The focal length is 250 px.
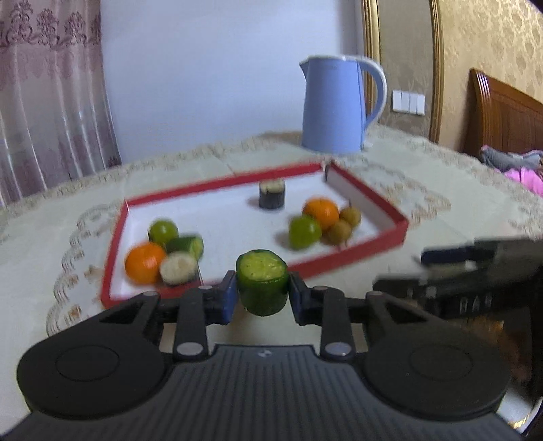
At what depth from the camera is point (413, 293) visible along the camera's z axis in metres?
0.139

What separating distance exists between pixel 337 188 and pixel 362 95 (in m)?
0.283

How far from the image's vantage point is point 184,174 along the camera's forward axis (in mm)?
460

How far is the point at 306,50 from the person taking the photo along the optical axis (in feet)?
2.968

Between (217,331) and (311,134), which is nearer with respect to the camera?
(217,331)

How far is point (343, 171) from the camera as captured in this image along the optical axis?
0.352m

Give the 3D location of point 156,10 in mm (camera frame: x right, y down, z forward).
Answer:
(-488, -910, 772)

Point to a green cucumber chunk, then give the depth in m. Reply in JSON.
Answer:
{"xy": [262, 283], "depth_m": 0.125}

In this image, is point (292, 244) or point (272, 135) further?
point (272, 135)

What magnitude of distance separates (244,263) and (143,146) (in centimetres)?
119.1

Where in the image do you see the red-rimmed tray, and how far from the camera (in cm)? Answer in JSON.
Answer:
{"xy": [370, 200], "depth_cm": 30.5}

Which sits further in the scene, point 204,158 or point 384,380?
point 204,158

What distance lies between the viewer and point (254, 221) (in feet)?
1.007

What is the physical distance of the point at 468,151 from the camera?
96.8cm

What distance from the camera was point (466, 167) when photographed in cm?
48.4

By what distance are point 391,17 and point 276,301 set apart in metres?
1.141

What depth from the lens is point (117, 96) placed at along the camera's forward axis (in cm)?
96.9

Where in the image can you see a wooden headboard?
(505, 115)

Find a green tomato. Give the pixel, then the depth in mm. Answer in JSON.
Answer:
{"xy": [163, 231], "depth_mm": 247}

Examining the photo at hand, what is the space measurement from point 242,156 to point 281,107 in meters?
0.640

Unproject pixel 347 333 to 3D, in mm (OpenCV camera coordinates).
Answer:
(24, 35, 66)
